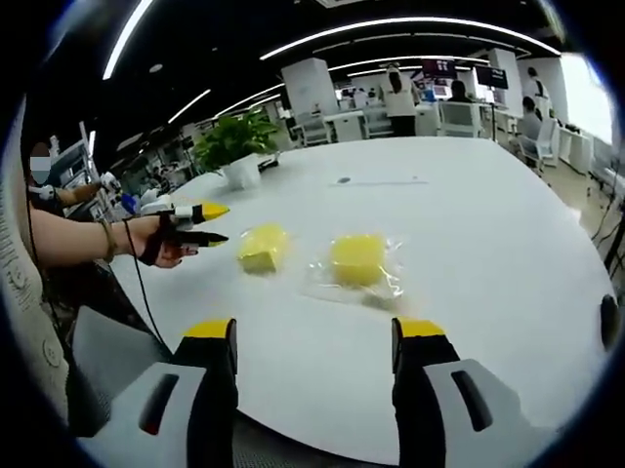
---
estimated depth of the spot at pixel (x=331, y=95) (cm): 470.6
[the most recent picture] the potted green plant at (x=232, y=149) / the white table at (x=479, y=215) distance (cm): 80.8
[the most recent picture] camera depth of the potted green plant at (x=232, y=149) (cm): 71.1
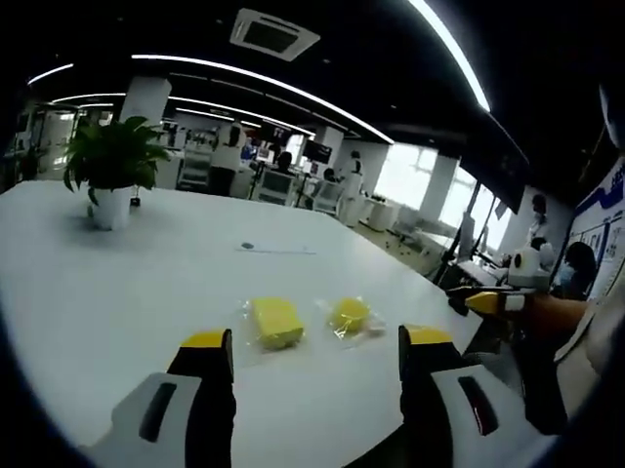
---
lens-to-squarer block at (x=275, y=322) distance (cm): 30.8
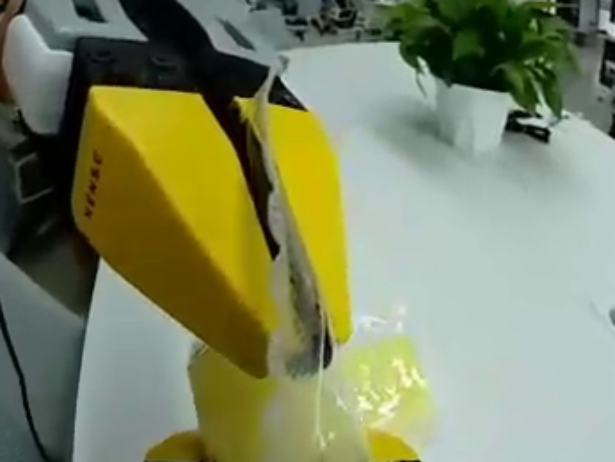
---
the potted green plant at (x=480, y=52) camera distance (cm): 50.4
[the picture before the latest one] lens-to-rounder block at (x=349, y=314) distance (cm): 39.2
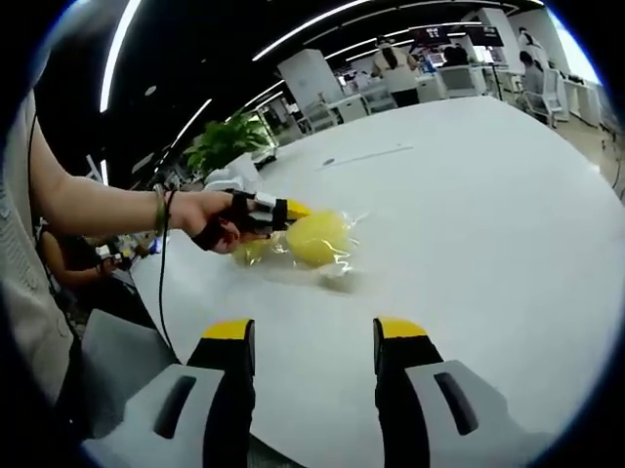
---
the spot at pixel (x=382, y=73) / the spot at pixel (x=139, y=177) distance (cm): 655.7
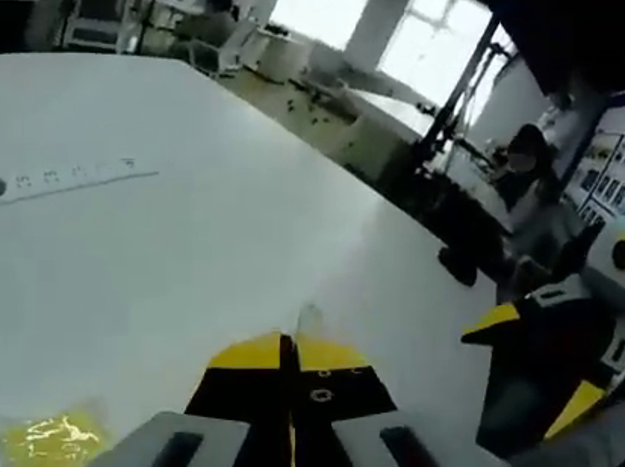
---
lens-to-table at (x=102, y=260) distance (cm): 27.7
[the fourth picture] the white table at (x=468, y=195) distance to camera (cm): 22.6
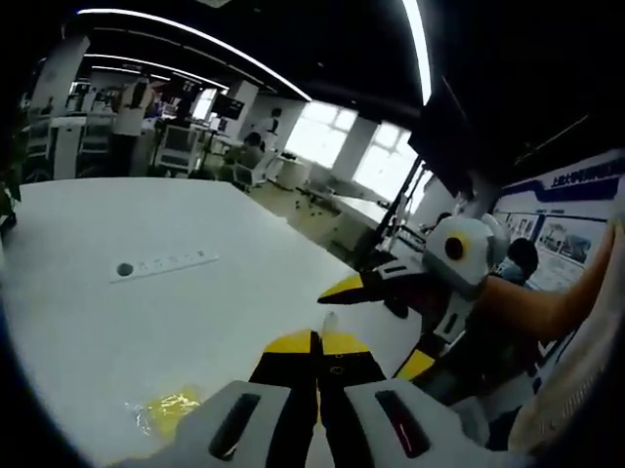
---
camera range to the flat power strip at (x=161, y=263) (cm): 36.9
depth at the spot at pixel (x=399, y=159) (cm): 435.0
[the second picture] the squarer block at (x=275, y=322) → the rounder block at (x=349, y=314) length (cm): 16.0
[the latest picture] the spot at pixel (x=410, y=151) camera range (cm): 418.9
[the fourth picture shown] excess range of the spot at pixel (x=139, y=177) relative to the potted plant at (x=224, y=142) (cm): 364.1
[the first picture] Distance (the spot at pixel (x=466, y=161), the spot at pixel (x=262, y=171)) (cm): 90.7
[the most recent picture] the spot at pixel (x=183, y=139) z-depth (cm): 187.6
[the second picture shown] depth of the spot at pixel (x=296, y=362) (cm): 28.6
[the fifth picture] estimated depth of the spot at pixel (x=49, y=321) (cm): 19.9
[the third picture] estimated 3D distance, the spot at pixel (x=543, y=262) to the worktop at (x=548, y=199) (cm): 17.2
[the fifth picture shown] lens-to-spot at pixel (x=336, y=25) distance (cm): 432.8
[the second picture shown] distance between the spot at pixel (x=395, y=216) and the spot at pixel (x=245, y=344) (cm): 501.4
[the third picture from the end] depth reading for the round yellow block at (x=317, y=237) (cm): 25.2
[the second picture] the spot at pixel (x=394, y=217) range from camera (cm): 481.5
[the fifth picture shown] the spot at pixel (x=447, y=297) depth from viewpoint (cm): 52.5
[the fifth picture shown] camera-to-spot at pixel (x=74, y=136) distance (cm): 38.3
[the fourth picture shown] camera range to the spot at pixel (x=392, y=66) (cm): 177.5
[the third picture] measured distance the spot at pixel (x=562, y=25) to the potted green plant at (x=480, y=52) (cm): 19.8
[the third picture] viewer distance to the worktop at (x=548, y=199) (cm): 52.4
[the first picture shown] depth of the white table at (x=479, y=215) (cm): 31.8
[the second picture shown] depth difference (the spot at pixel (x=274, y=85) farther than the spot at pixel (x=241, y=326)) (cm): 367.7
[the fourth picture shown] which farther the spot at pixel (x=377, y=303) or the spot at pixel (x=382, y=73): spot at pixel (x=382, y=73)
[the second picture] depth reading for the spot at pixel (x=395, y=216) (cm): 481.4
